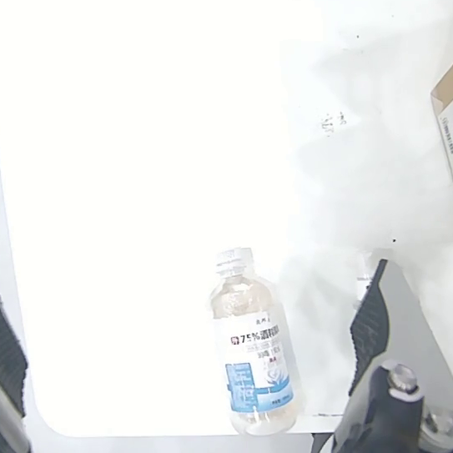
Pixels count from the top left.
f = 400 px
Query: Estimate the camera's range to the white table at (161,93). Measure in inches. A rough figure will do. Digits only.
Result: 18
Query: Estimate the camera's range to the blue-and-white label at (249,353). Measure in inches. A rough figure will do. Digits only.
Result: 15
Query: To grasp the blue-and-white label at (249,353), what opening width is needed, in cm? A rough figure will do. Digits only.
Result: 6
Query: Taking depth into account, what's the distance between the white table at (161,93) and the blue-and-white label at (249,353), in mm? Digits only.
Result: 300
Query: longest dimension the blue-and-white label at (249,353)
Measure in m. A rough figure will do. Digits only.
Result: 0.09
